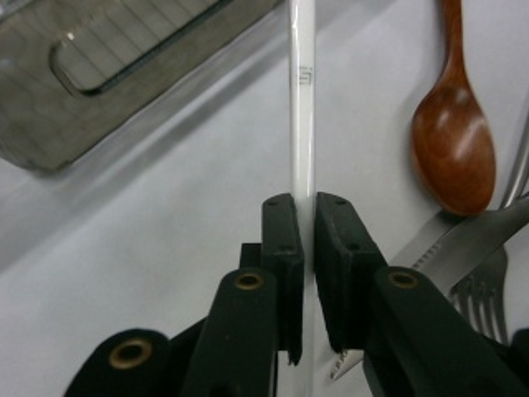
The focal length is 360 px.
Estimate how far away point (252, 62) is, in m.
0.174
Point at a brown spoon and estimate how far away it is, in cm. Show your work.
Position in the image: (453, 154)
Edge pixels: (414, 117), (477, 103)
Apparent size = √((477 − 414)² + (117 − 103)²) = 65 px
Actual size ≈ 3.1 cm
Depth = focal length × actual size ÷ apparent size = 360 × 3.1 ÷ 65 = 17.2 cm
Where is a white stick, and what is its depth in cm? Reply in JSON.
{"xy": [301, 106], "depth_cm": 9.6}
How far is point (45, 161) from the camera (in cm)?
13.6
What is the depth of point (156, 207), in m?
0.152
